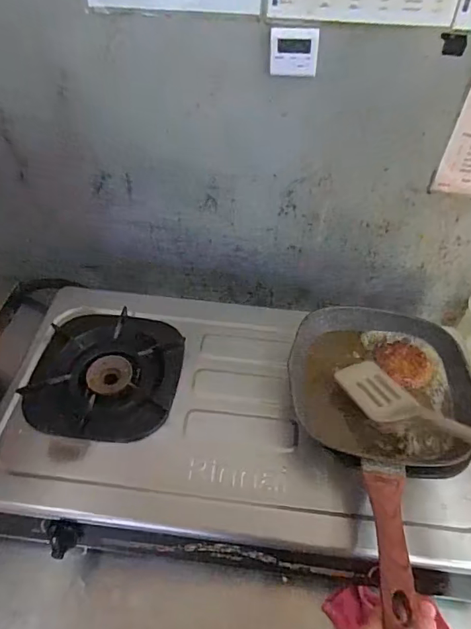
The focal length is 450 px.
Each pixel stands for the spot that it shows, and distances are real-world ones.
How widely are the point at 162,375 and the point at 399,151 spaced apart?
1.540ft

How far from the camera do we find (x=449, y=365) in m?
0.654

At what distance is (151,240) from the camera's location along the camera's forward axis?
2.718 feet

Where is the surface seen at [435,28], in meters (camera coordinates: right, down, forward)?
(0.228, -0.326, 0.517)

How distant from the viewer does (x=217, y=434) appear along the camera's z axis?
619 mm

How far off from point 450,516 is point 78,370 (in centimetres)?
54.7

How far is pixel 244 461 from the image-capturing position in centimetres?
59.9

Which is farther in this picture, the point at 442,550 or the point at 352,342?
the point at 352,342

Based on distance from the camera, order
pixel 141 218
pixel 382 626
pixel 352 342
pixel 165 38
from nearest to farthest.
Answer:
1. pixel 382 626
2. pixel 165 38
3. pixel 352 342
4. pixel 141 218

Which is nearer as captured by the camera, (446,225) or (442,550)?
(442,550)

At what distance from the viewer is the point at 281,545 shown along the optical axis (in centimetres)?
56.9

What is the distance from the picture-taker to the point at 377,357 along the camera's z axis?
2.196 ft

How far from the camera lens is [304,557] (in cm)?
56.6

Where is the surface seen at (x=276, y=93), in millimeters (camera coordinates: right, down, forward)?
(53, -286, 587)

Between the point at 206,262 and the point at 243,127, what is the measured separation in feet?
0.918

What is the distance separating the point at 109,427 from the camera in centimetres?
63.5

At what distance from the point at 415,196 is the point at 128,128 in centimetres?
44.0

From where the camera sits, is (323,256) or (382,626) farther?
(323,256)

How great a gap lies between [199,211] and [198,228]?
0.118 ft

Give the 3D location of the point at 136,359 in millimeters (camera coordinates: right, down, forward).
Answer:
(-153, 70, 700)

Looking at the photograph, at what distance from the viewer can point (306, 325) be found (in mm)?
681

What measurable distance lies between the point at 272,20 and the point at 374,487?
0.555 m

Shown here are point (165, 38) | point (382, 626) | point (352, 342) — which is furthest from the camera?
point (352, 342)
